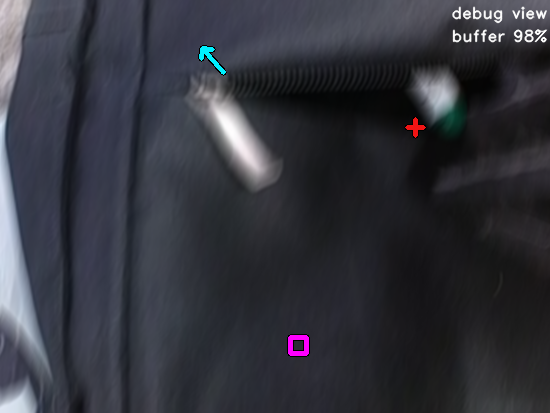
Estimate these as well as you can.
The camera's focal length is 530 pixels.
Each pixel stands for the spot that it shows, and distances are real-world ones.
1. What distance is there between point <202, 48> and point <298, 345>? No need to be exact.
3 inches.
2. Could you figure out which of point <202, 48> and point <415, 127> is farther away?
Point <415, 127>.
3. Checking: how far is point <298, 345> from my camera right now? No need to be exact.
4 inches.
